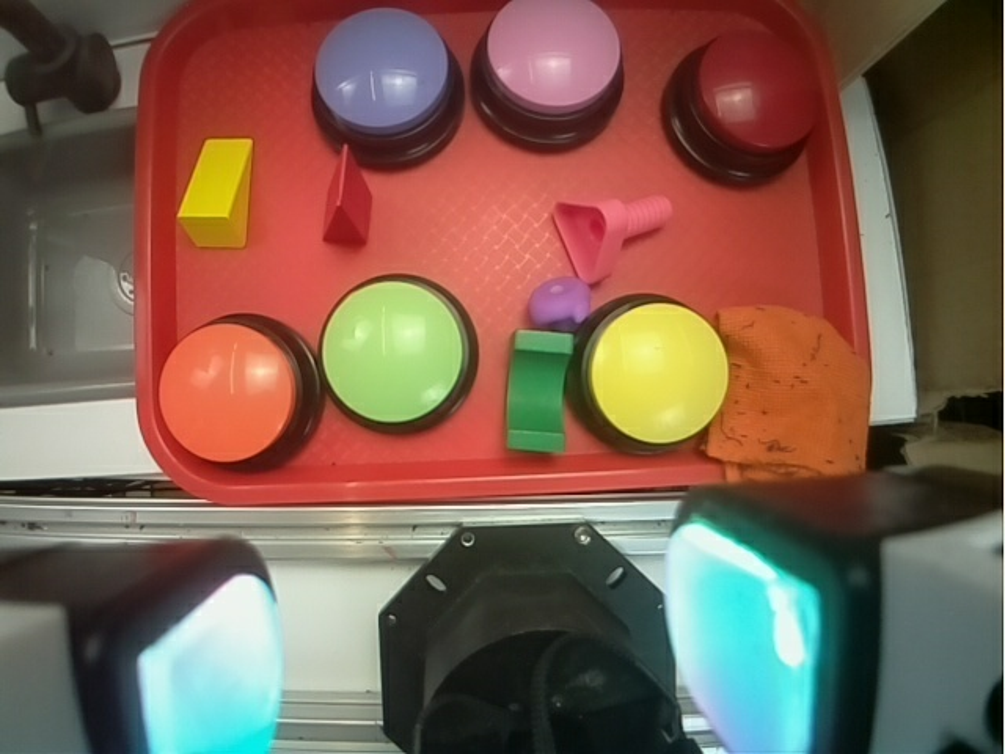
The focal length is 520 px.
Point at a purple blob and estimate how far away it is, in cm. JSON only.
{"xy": [558, 303], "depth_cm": 26.9}
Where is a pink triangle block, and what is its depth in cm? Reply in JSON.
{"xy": [595, 236], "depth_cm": 27.2}
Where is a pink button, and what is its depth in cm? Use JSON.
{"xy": [550, 54], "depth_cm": 26.4}
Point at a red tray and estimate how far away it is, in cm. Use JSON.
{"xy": [473, 473], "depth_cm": 28.5}
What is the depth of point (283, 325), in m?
0.286
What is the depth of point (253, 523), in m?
0.287
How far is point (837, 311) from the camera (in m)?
0.289
